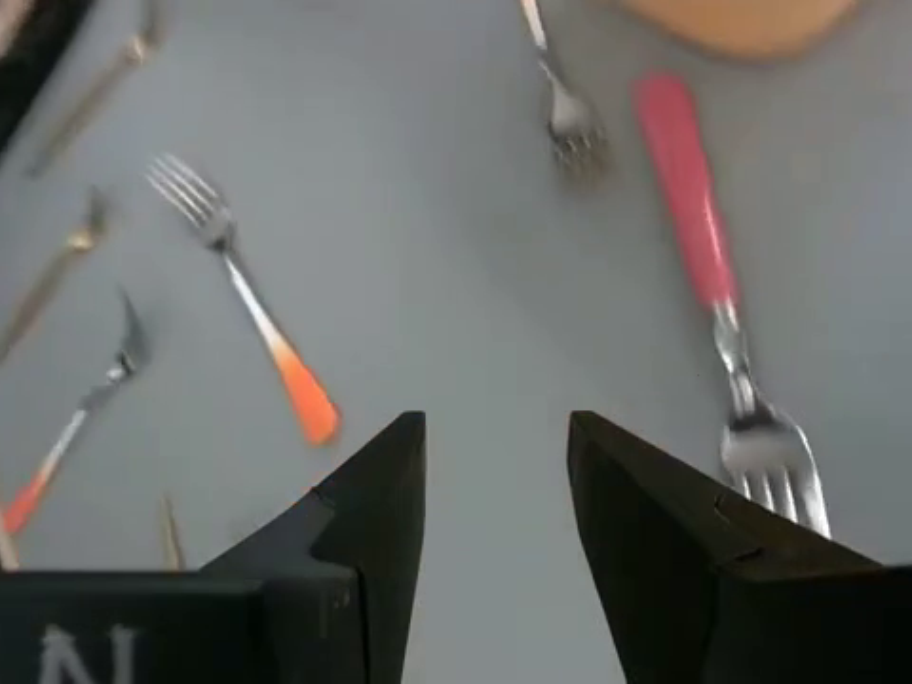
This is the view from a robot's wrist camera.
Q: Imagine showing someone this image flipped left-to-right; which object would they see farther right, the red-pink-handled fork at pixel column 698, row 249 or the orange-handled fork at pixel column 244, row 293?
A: the orange-handled fork
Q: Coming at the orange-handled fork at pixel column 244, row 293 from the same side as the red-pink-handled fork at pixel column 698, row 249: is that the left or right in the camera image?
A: right
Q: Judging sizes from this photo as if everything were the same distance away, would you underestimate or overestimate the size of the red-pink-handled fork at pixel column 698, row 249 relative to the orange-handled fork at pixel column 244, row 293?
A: overestimate
